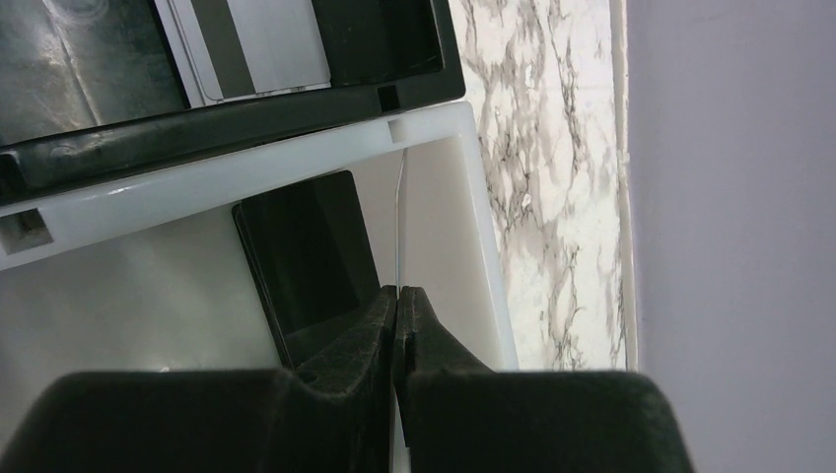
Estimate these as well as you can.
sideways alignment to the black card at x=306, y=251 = 4.4 centimetres to the left
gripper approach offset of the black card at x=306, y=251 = 3.6 centimetres
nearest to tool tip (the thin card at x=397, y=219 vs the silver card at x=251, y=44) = the thin card
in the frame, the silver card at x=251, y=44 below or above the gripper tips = above
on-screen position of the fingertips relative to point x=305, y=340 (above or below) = above
